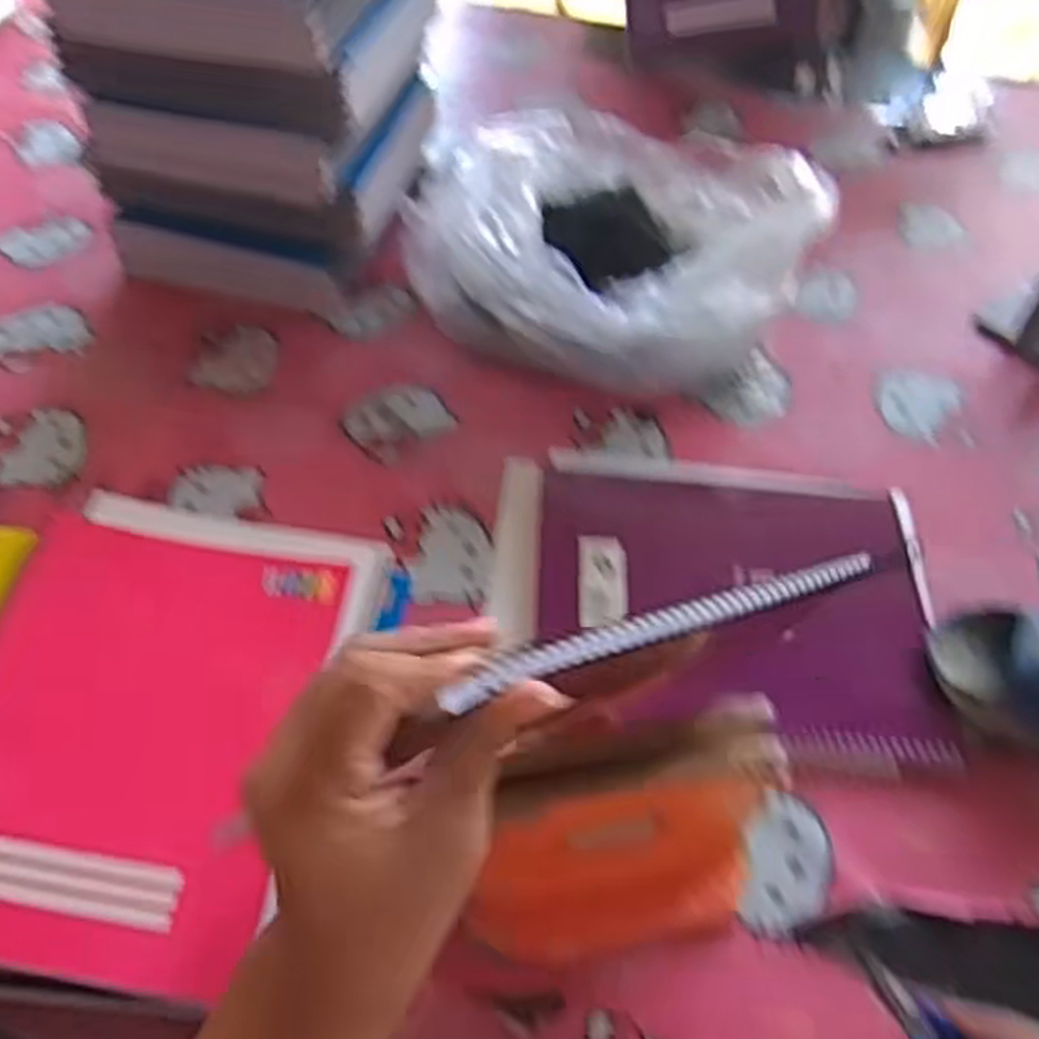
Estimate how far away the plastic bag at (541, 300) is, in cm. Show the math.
Edge pixels: (404, 213), (794, 292)
Physical span ~ 32.4 cm
Apparent span = sqrt((794 - 404)**2 + (292 - 213)**2) = 398 px
Focal length ~ 980 px
Depth = focal length * physical span / apparent span = 980 * 32.4 / 398 = 79.8 cm
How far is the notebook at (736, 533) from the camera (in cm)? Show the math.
Edge pixels: (489, 575), (924, 640)
Physical span ~ 28.9 cm
Apparent span = sqrt((924 - 489)**2 + (640 - 575)**2) = 440 px
Depth = focal length * physical span / apparent span = 980 * 28.9 / 440 = 64.4 cm
